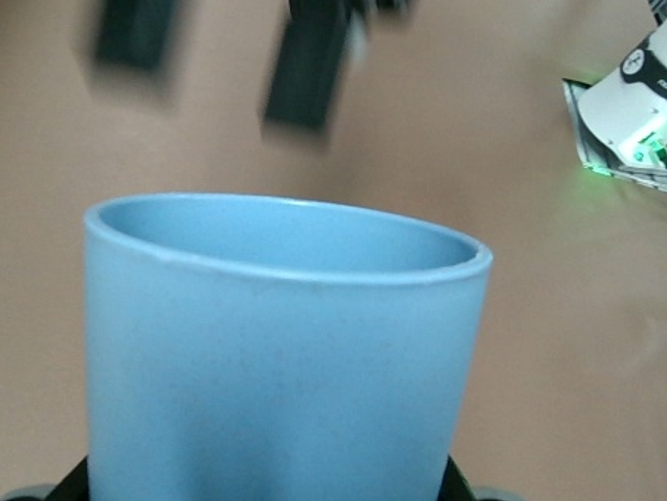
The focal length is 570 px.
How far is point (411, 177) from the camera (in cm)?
72.2
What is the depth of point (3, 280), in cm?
51.4
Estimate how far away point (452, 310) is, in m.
0.092
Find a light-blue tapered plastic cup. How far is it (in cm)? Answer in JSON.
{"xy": [281, 344], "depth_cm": 8.2}
